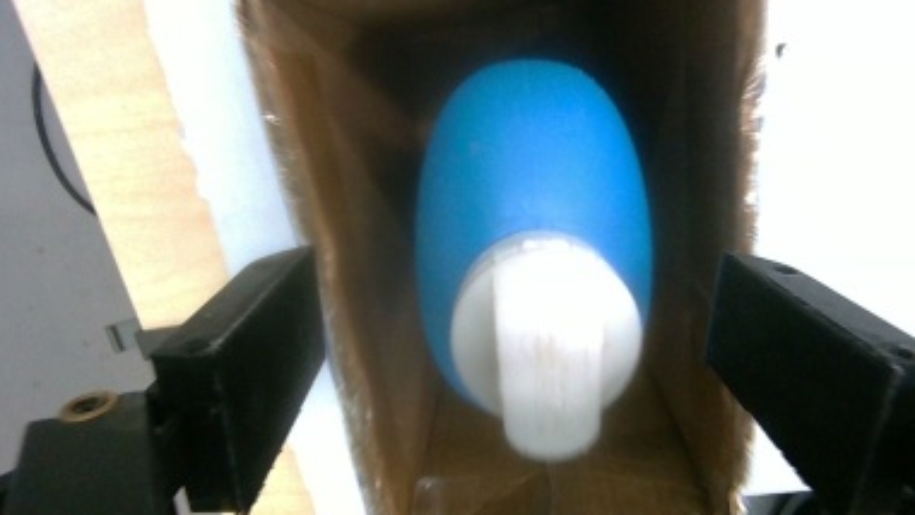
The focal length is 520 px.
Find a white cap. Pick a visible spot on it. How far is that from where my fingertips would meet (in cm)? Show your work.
Where the fingertips would meet: at (507, 297), depth ≈ 11.4 cm
White cap: at (545, 316), depth ≈ 6.7 cm
Ahead = object depth - fingertip depth = 6.7 - 11.4 = -4.7 cm
Right of the fingertips ≈ 0.1 cm
Down from the fingertips ≈ -0.1 cm
Straight-line distance = sqrt(ahead^2 + right^2 + down^2) = sqrt((-4.7)^2 + 0.1^2 + (-0.1)^2) = 4.7 cm
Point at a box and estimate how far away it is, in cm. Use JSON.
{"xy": [367, 39], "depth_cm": 18.1}
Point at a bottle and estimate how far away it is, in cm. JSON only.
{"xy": [535, 251], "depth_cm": 6.8}
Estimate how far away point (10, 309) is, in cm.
109.4
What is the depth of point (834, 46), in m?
0.24
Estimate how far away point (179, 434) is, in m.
0.07
